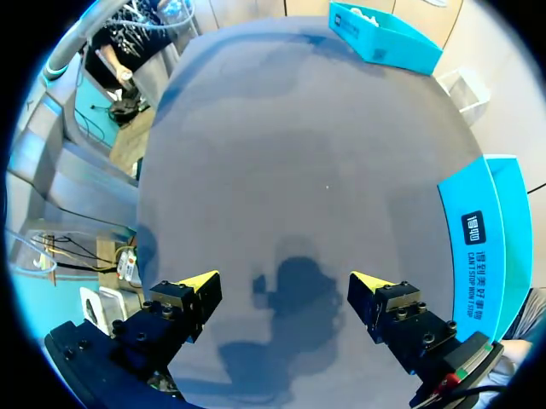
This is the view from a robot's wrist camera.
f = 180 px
Operator: What distance separates the surface at (x=283, y=273) from the camera (centimetres)? Roughly is fine.
Robot: about 26 centimetres
Operator: What distance separates the surface at (x=275, y=180) from the camera (centimetres)? Roughly is fine.
Robot: about 29 centimetres
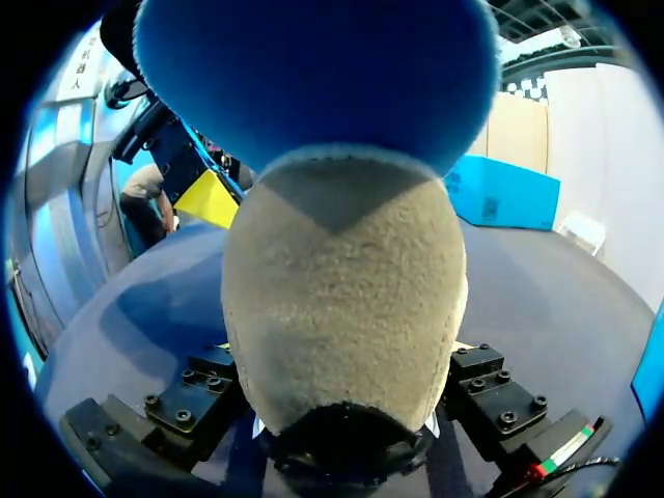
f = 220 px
Operator: What distance separates the surface at (x=482, y=283) from the camera (centimetres)? Roughly is fine.
Robot: about 21 centimetres
Operator: What distance separates the surface at (x=489, y=412) from the camera (centimetres)? Roughly is fine.
Robot: about 4 centimetres
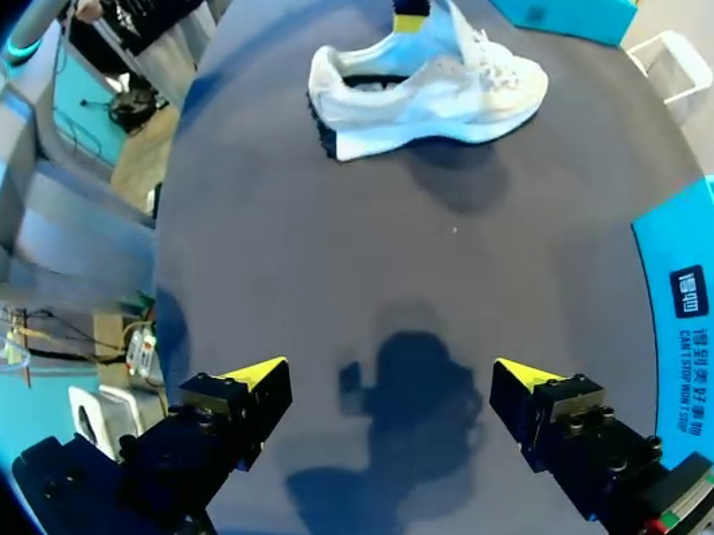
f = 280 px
Operator: What distance separates the surface at (x=426, y=303) from the camera (centimetres)? Roughly is fine.
Robot: about 26 centimetres
Operator: What distance separates the surface at (x=289, y=175) from the camera (centimetres)? Roughly is fine.
Robot: about 32 centimetres
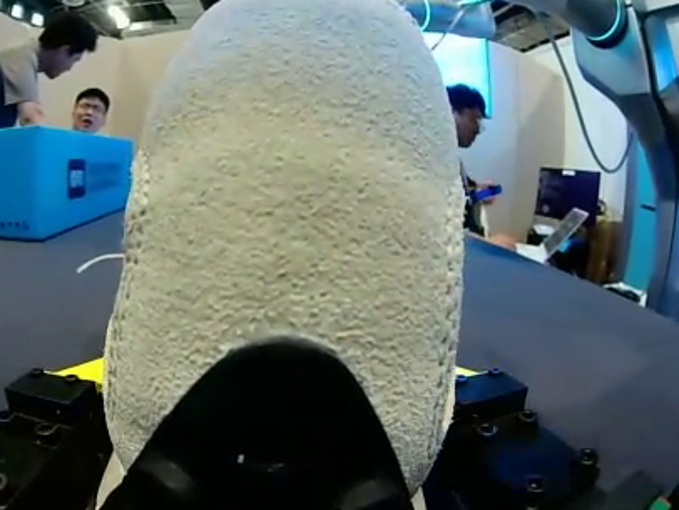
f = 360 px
Operator: What distance separates the surface at (x=181, y=15) from the camera (centimetres)? Roughly is fine.
Robot: about 424 centimetres
Operator: What distance separates the surface at (x=447, y=74) from the camera (centimetres)? Roughly is fine.
Robot: about 163 centimetres
